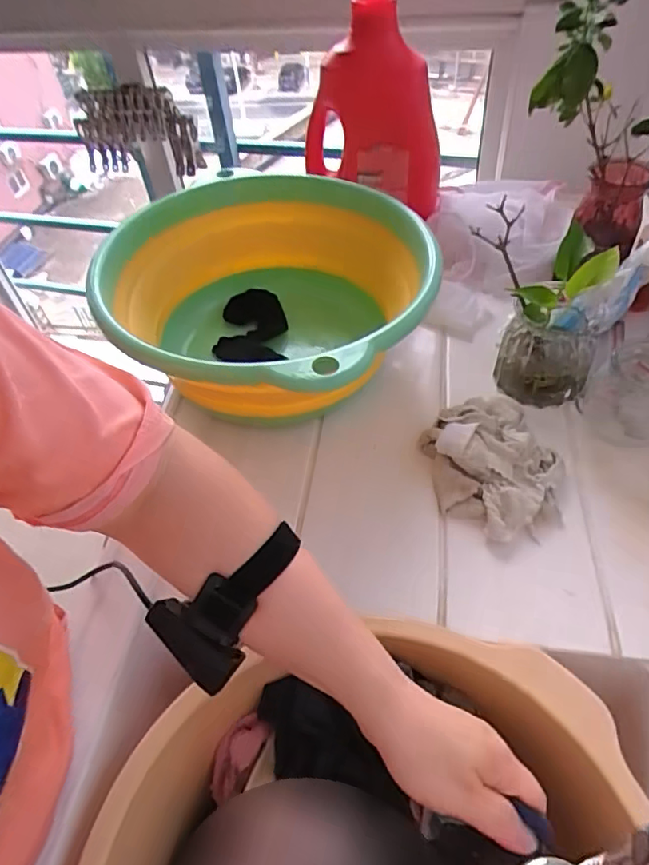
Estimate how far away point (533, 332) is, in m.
0.518
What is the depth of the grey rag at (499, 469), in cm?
52.9
